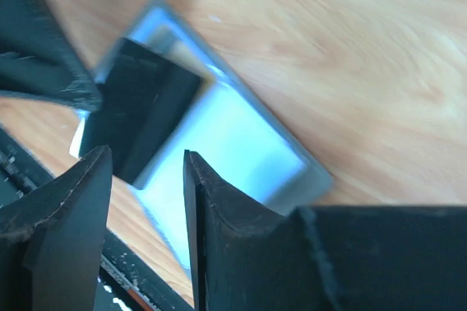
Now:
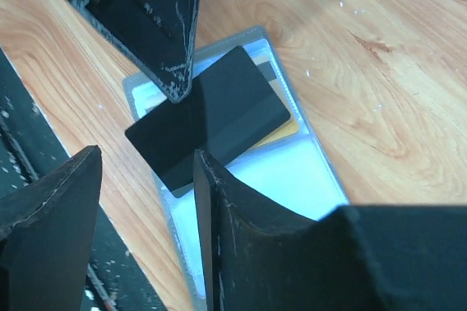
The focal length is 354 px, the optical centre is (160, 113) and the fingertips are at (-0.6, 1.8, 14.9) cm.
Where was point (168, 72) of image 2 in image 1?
[67, 92]
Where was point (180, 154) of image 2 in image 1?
[125, 150]
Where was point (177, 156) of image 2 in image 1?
[123, 154]
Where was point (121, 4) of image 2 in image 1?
out of view
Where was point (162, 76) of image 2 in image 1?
[67, 97]
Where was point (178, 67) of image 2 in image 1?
[72, 84]
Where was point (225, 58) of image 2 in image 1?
[121, 55]
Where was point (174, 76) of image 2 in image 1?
[74, 93]
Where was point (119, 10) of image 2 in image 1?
out of view
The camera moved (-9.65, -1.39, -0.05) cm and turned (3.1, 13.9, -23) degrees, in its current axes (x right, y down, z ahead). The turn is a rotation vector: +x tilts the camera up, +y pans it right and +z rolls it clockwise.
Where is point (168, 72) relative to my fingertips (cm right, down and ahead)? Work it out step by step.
Same point in image 1: (67, 92)
Lens distortion: small
With the camera's turn undone = (67, 92) rotated by (-3.1, -13.9, 23) degrees = (-16, 54)
Parallax in x = -16 - 168 = -184 px
Pixels from centre = -16 - 160 = -176 px
Depth = (focal length * move right - pixels from centre * move ahead) / parallax = (354 * (-9.65) - (-176) * (-0.05)) / (-184) = (-3416.1 - 8.8) / (-184) = -3424.9 / (-184) = 18.6 cm
Right of the camera = (x - centre x) * depth / focal length = (168 - 160) * 18.6 / 354 = 0.4 cm
Down from the camera = (y - centre y) * depth / focal length = (72 - 113) * 18.6 / 354 = -2.2 cm
From the fingertips = (right, down, depth) - fingertips = (0.4, -2.2, 18.6) - (-0.6, 1.8, 14.9) = (1.0, -4.0, 3.7) cm
Between the fingers? no
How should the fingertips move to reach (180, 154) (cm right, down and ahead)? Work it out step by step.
Same point in image 1: (125, 150)
Lens distortion: small
With the camera's turn undone = (125, 150) rotated by (-3.1, -13.9, 23) degrees = (19, 136)
Parallax in x = 19 - 180 = -161 px
Pixels from centre = 19 - 160 = -141 px
Depth = (focal length * move right - pixels from centre * move ahead) / parallax = (354 * (-9.65) - (-141) * (-0.05)) / (-161) = (-3416.1 - 7.05) / (-161) = -3423.15 / (-161) = 21.3 cm
Right of the camera = (x - centre x) * depth / focal length = (180 - 160) * 21.3 / 354 = 1.2 cm
Down from the camera = (y - centre y) * depth / focal length = (154 - 113) * 21.3 / 354 = 2.5 cm
From the fingertips = (right, down, depth) - fingertips = (1.2, 2.5, 21.3) - (-0.6, 1.8, 14.9) = (1.8, 0.7, 6.4) cm
Between the fingers? no
